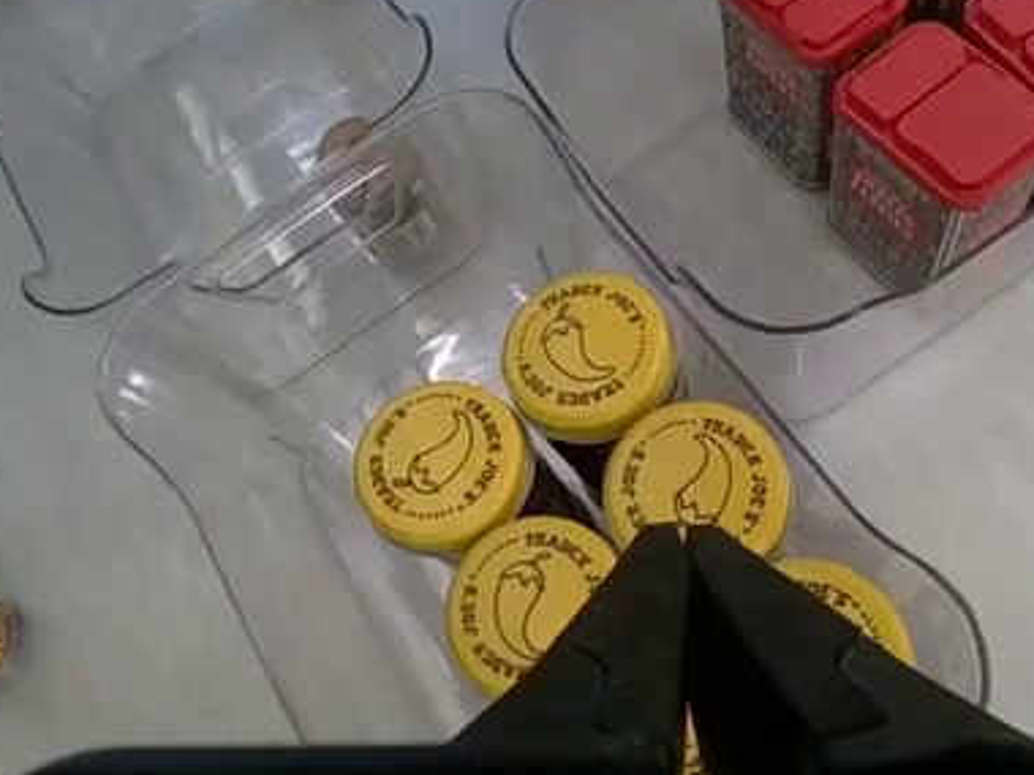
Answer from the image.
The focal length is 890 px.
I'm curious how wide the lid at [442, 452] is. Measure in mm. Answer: 49 millimeters
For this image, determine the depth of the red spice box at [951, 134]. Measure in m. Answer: 0.284 meters
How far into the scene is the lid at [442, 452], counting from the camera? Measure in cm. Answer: 25.0 centimeters
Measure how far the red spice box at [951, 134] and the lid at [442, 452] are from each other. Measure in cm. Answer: 19.0 centimeters
